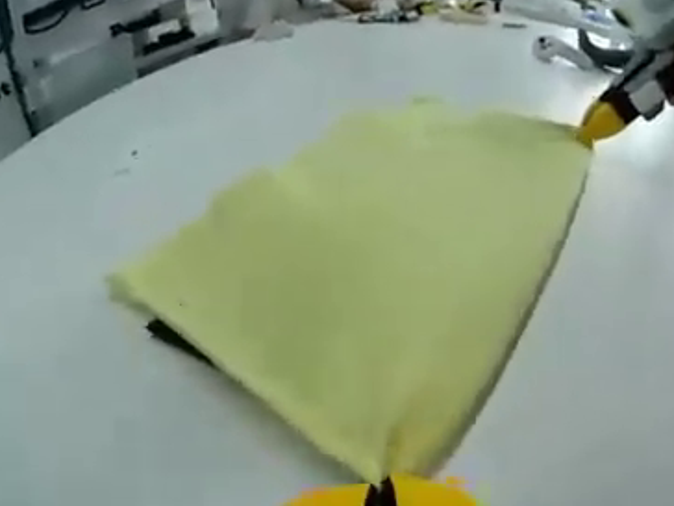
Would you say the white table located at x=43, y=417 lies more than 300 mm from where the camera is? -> No.
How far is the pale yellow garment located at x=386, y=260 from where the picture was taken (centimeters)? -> Approx. 20.1 cm.
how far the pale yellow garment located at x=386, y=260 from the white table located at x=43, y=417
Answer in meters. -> Approx. 0.205 m.
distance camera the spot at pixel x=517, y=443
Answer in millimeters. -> Approx. 125 mm.
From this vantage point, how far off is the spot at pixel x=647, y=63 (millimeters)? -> Approx. 242 mm.
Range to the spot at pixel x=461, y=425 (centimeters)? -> Approx. 13.3 cm.
